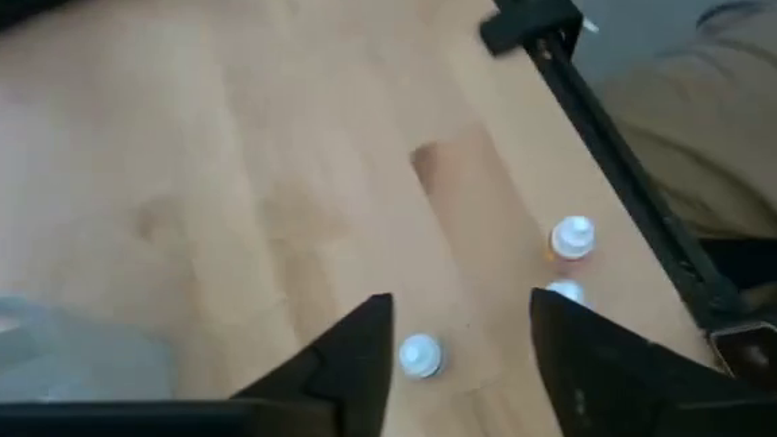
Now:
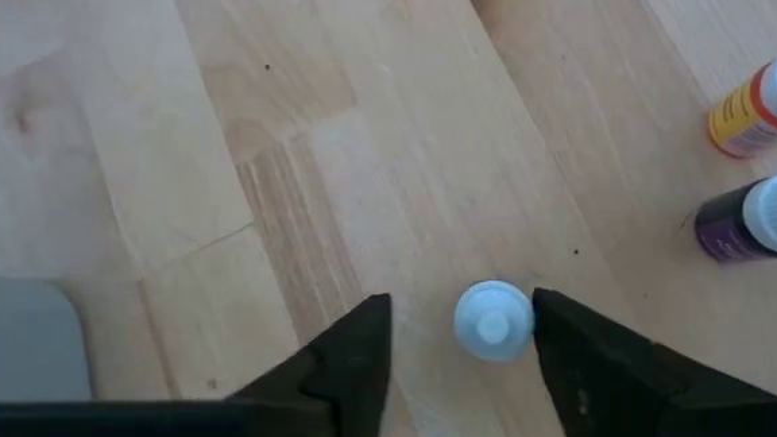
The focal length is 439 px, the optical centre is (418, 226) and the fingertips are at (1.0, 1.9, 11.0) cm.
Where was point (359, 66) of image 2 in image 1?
[351, 211]
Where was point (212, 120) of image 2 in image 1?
[261, 239]
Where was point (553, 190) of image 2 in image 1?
[458, 288]
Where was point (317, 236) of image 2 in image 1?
[322, 313]
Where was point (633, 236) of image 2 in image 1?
[501, 317]
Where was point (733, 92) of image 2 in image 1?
[547, 237]
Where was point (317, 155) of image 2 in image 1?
[323, 264]
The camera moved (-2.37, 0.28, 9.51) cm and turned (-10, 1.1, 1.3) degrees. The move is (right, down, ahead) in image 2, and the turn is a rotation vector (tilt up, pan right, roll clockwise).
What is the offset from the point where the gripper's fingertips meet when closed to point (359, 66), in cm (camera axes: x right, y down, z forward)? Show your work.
Match in image 1: (351, 211)
Lens distortion: small
Corrected for the turn = (351, 211) rotated by (10, -1.1, -1.3) degrees = (340, 135)
Parallax in y = 135 − 66 = 69 px
Pixels from centre = 135 − 226 = -91 px
Depth = (focal length × move down − pixels from centre × move ahead) / parallax = (439 × 0.28 − (-91) × 9.51) / 69 = (122.92 − (-865.41)) / 69 = 988.33 / 69 = 14.3 cm
Right of the camera = (x − centre x) × depth / focal length = (359 − 418) × 14.3 / 439 = -1.9 cm
Down from the camera = (y − centre y) × depth / focal length = (66 − 226) × 14.3 / 439 = -5.2 cm
Offset = (right, down, depth) − fingertips = (-1.9, -5.2, 14.3) − (1.0, 1.9, 11.0) = (-2.9, -7.1, 3.3) cm
Between the fingers? no
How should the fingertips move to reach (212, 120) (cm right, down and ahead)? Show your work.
Match in image 1: (261, 239)
Lens distortion: small
Corrected for the turn = (261, 239) rotated by (10, -1.1, -1.3) degrees = (249, 165)
Parallax in y = 165 − 120 = 45 px
Pixels from centre = 165 − 226 = -61 px
Depth = (focal length × move down − pixels from centre × move ahead) / parallax = (439 × 0.28 − (-61) × 9.51) / 45 = (122.92 − (-580.11)) / 45 = 703.03 / 45 = 15.6 cm
Right of the camera = (x − centre x) × depth / focal length = (212 − 418) × 15.6 / 439 = -7.3 cm
Down from the camera = (y − centre y) × depth / focal length = (120 − 226) × 15.6 / 439 = -3.8 cm
Offset = (right, down, depth) − fingertips = (-7.3, -3.8, 15.6) − (1.0, 1.9, 11.0) = (-8.3, -5.7, 4.6) cm
Between the fingers? no
